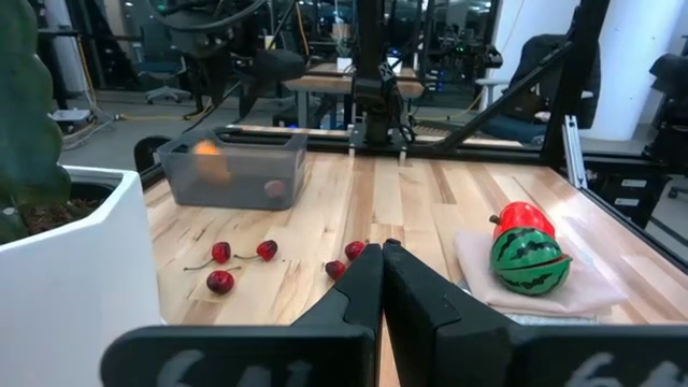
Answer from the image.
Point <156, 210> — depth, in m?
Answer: That's 0.483 m.
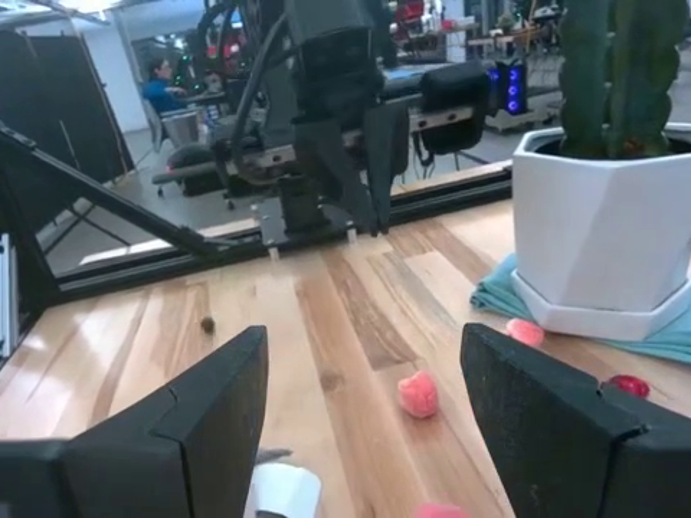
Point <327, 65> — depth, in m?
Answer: That's 0.288 m.
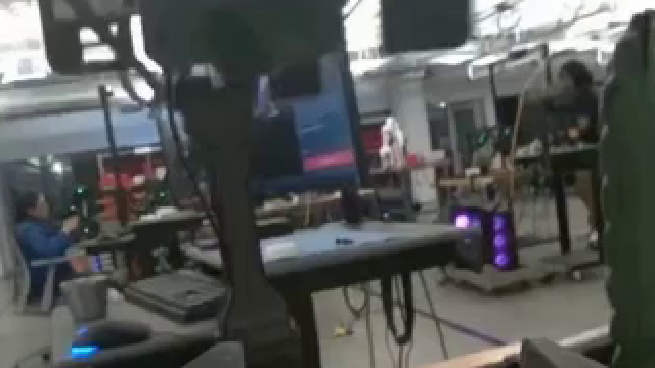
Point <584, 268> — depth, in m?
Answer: That's 4.905 m.
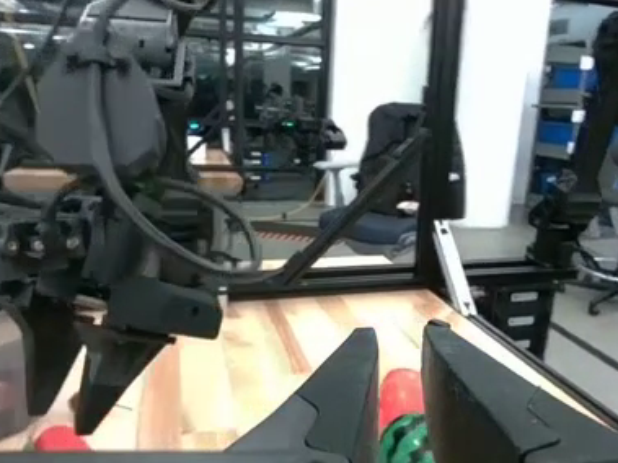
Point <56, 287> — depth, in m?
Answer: That's 0.332 m.
